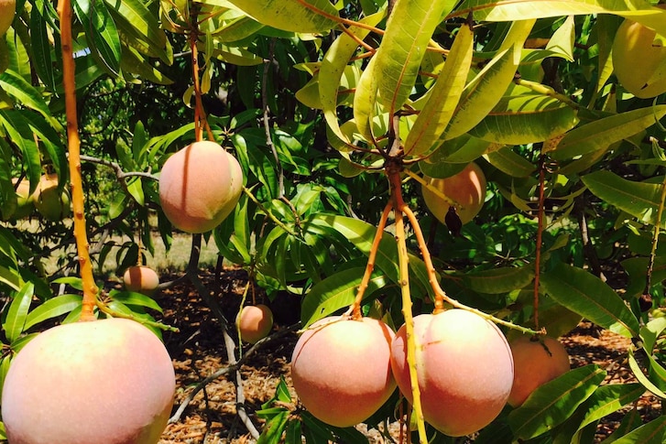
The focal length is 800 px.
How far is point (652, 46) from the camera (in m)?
0.782
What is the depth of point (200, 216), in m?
0.974
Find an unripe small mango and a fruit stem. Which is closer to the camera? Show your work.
Unripe small mango: at (456, 370), depth ~ 67.8 cm
Fruit stem: at (539, 236), depth ~ 80.9 cm
Comparison: 67.8 < 80.9
Closer to the camera: unripe small mango
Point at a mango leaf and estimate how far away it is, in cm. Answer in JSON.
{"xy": [442, 96], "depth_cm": 65.5}
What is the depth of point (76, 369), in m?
0.605
